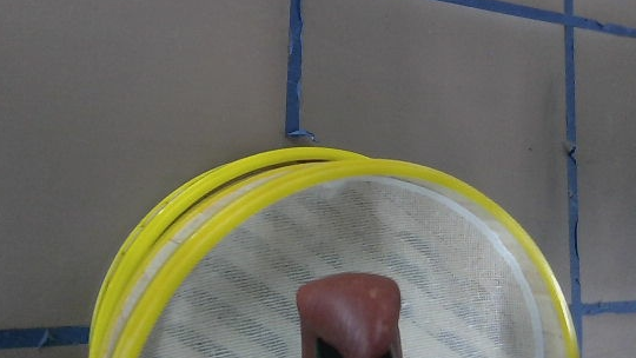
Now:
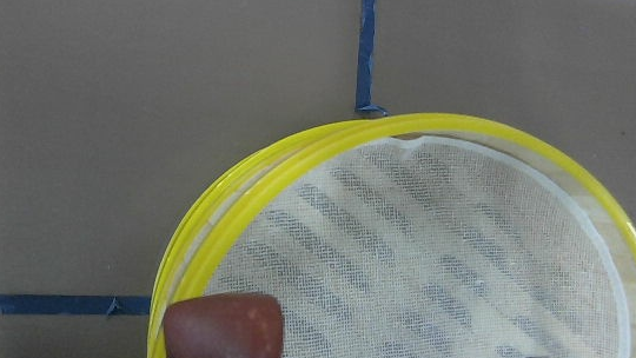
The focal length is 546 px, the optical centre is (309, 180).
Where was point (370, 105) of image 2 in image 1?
[299, 130]
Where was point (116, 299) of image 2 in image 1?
[48, 331]
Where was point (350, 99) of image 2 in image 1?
[280, 125]
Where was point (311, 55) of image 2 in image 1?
[241, 83]
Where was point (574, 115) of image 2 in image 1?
[487, 135]
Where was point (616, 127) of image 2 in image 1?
[524, 145]
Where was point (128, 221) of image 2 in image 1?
[61, 252]
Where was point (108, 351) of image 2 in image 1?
out of view
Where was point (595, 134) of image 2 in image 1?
[506, 152]
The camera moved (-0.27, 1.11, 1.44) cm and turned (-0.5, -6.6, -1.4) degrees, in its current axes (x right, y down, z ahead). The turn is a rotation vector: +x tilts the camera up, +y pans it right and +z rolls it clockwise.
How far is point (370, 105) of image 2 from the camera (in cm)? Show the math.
In image 1: (299, 130)
Lens distortion: small
With the camera's turn undone = (299, 130) rotated by (0.5, 6.6, 1.4) degrees = (363, 125)
Disparity in y = 125 - 105 = 20 px
Pixels from centre = 125 - 180 = -55 px
Depth = (focal length × move down - pixels from centre × move ahead) / disparity = (546 × 1.11 - (-55) × 1.44) / 20 = (606.06 - (-79.2)) / 20 = 685.26 / 20 = 34.3 cm
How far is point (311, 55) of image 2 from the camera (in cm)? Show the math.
In image 1: (241, 83)
Lens distortion: small
With the camera's turn undone = (241, 83) rotated by (0.5, 6.6, 1.4) degrees = (307, 78)
Disparity in y = 78 - 55 = 23 px
Pixels from centre = 78 - 180 = -102 px
Depth = (focal length × move down - pixels from centre × move ahead) / disparity = (546 × 1.11 - (-102) × 1.44) / 23 = (606.06 - (-146.88)) / 23 = 752.94 / 23 = 32.7 cm
